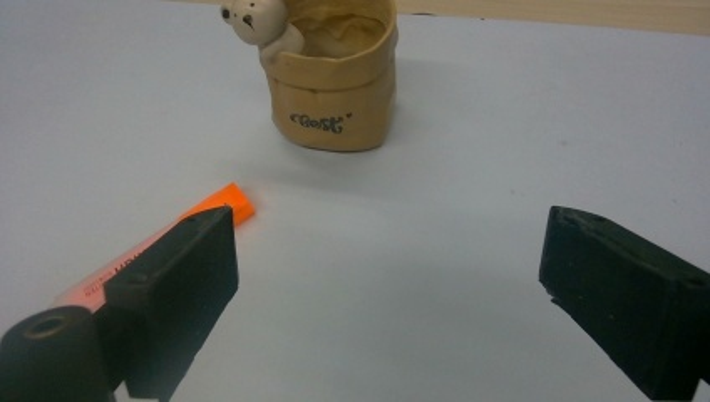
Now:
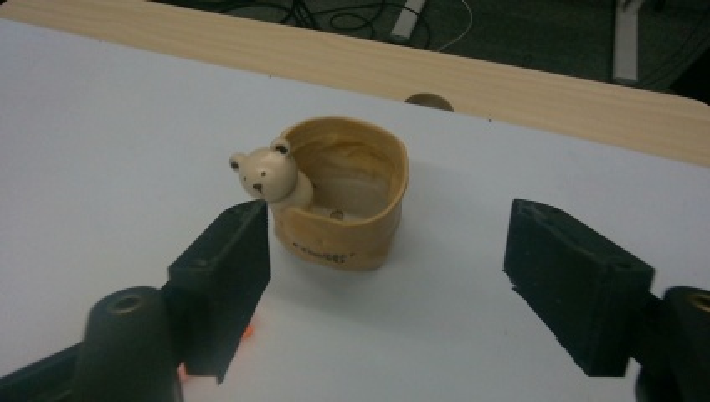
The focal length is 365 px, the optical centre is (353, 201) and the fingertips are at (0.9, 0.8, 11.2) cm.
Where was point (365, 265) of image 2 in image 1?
[364, 142]
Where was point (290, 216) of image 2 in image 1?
[283, 64]
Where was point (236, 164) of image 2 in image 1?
[227, 11]
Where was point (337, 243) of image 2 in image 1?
[332, 94]
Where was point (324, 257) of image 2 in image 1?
[321, 125]
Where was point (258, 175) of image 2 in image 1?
[247, 7]
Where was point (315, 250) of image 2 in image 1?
[312, 116]
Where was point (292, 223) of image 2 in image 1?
[286, 76]
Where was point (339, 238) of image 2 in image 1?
[333, 84]
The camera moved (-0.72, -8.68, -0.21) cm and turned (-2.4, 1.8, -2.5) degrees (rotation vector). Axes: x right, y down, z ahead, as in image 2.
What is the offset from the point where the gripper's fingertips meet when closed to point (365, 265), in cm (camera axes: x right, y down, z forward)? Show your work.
Same point in image 1: (364, 142)
Lens distortion: small
With the camera's turn undone = (364, 142) rotated by (2.4, -1.8, 2.5) degrees = (355, 127)
Disparity in y = 127 - 265 = -138 px
Pixels from centre = 127 - 201 = -74 px
Depth = (focal length * move down - pixels from centre * move ahead) / disparity = (365 * (-8.68) - (-74) * (-0.21)) / (-138) = (-3168.2 - 15.54) / (-138) = -3183.74 / (-138) = 23.1 cm
Right of the camera = (x - centre x) * depth / focal length = (365 - 353) * 23.1 / 365 = 0.8 cm
Down from the camera = (y - centre y) * depth / focal length = (265 - 201) * 23.1 / 365 = 4.1 cm
From the fingertips = (right, down, depth) - fingertips = (0.8, 4.1, 23.1) - (0.9, 0.8, 11.2) = (-0.1, 3.3, 11.9) cm
If I closed now, would that point be between the fingertips? no
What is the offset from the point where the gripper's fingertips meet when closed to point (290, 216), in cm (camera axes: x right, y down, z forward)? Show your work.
Same point in image 1: (283, 64)
Lens distortion: small
With the camera's turn undone = (283, 64) rotated by (2.4, -1.8, 2.5) degrees = (276, 42)
Disparity in y = 42 - 216 = -174 px
Pixels from centre = 42 - 201 = -159 px
Depth = (focal length * move down - pixels from centre * move ahead) / disparity = (365 * (-8.68) - (-159) * (-0.21)) / (-174) = (-3168.2 - 33.39) / (-174) = -3201.59 / (-174) = 18.4 cm
Right of the camera = (x - centre x) * depth / focal length = (290 - 353) * 18.4 / 365 = -3.2 cm
Down from the camera = (y - centre y) * depth / focal length = (216 - 201) * 18.4 / 365 = 0.8 cm
From the fingertips = (right, down, depth) - fingertips = (-3.2, 0.8, 18.4) - (0.9, 0.8, 11.2) = (-4.1, 0.0, 7.2) cm
If I closed now, would that point be between the fingertips? no
